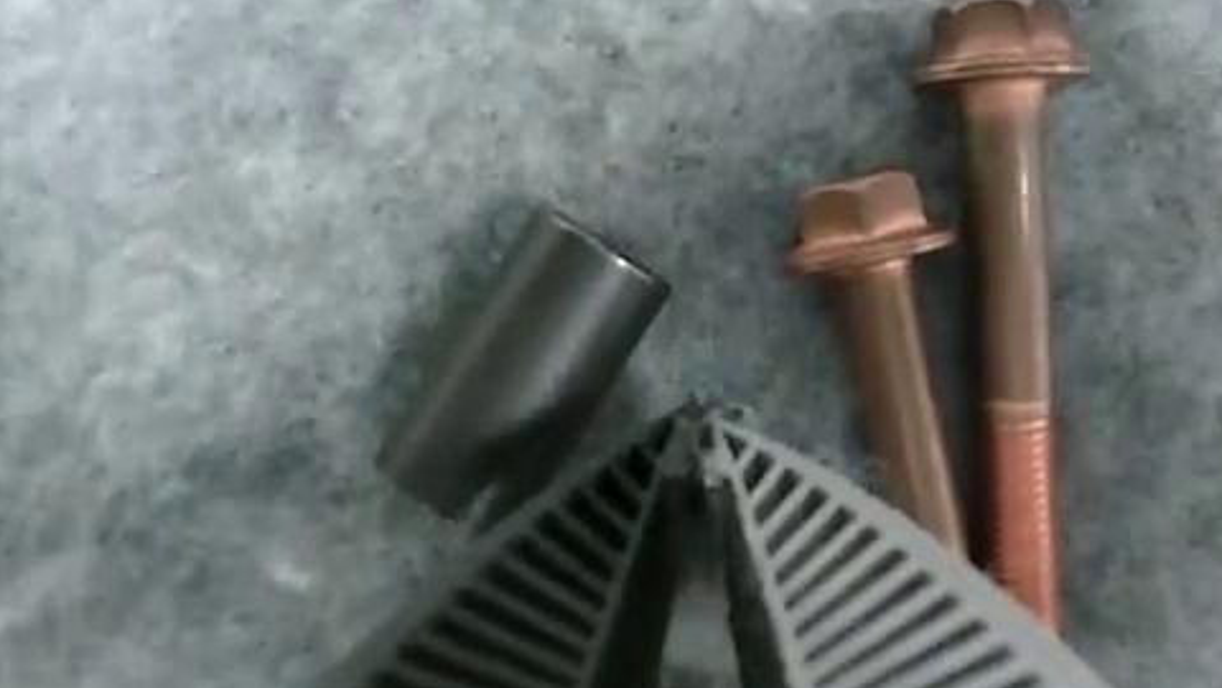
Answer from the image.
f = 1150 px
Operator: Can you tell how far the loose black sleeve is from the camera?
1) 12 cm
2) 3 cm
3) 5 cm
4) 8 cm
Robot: 1)
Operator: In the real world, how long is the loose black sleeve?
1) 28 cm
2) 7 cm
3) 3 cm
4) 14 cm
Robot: 3)
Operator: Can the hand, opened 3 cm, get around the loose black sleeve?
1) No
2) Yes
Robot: 2)
